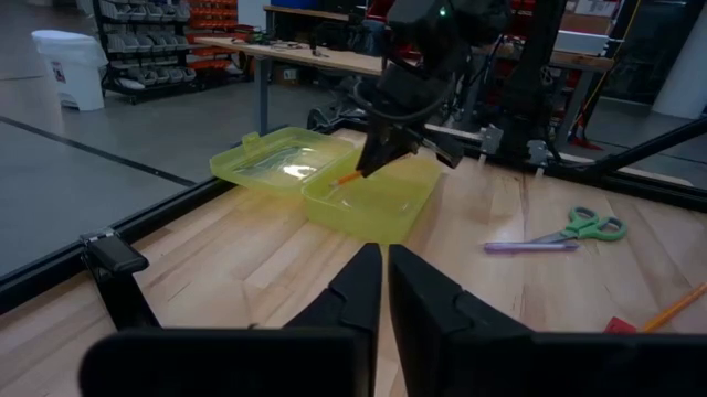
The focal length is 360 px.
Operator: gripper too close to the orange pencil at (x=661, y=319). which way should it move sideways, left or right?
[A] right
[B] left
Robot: B
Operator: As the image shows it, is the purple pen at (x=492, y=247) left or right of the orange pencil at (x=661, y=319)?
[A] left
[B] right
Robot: A
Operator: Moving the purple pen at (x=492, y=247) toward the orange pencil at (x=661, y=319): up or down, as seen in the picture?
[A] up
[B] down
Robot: B
